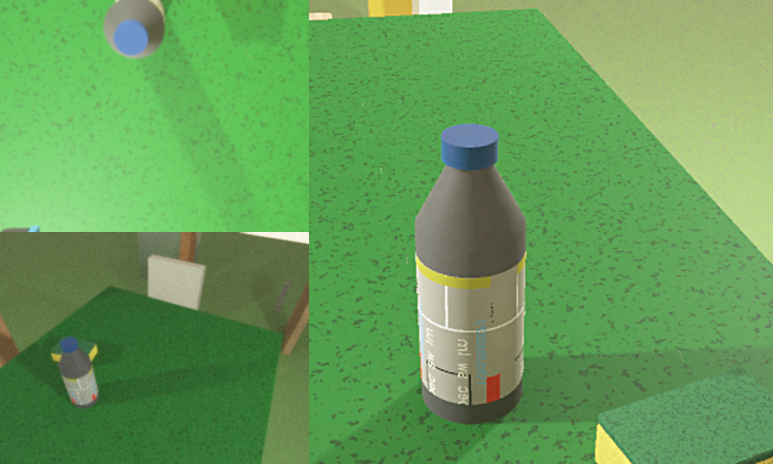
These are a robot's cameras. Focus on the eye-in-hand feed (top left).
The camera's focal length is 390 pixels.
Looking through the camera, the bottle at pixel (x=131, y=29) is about 35.6 centimeters away.
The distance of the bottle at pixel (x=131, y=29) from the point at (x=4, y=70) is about 26.4 centimeters.
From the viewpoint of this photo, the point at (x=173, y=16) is 51.9 centimeters away.
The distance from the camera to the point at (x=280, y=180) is 61.0 centimeters.
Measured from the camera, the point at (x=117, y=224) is 64.4 centimeters away.
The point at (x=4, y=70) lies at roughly 55.2 centimeters from the camera.
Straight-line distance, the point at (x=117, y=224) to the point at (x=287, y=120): 31.6 centimeters.
